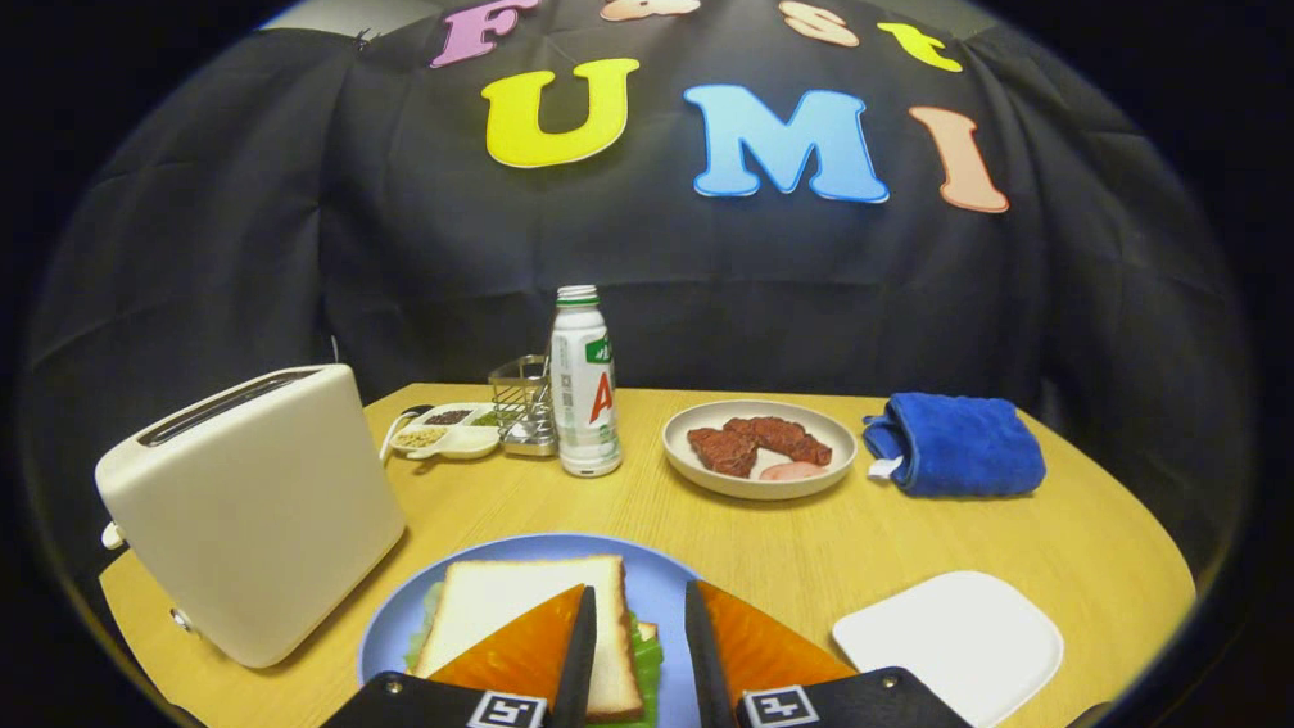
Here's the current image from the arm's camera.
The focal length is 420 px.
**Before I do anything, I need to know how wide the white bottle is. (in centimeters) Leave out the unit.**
5.9

